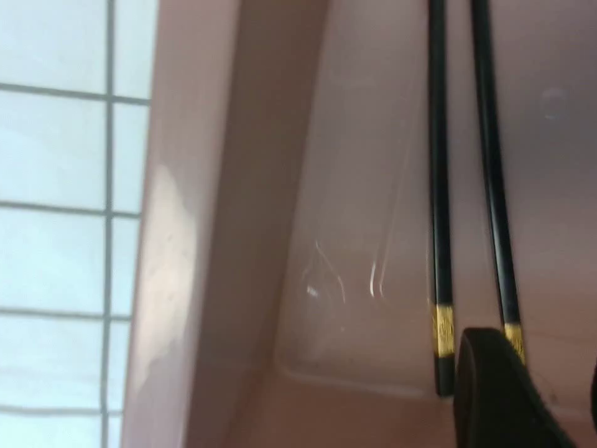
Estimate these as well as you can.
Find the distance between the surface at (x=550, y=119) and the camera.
About 20 centimetres.
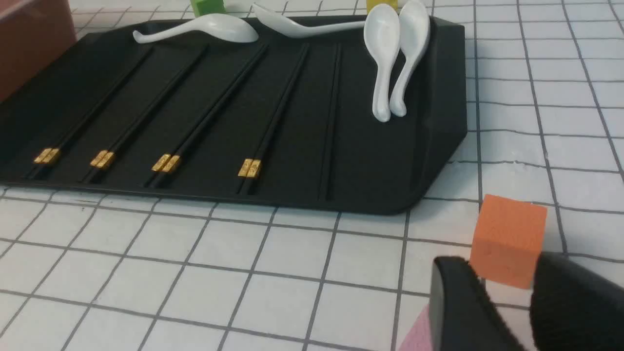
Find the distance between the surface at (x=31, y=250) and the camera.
About 33 centimetres.
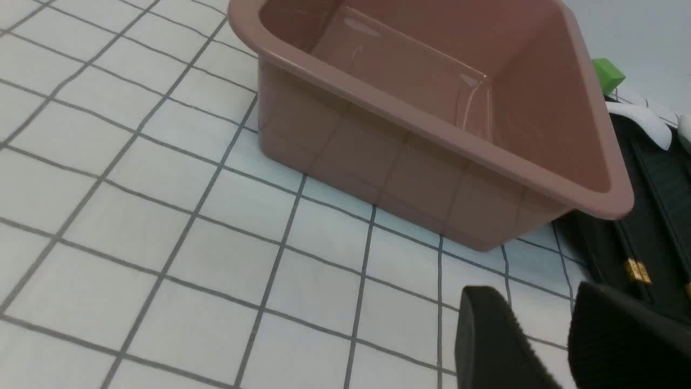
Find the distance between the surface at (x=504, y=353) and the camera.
About 9 centimetres.
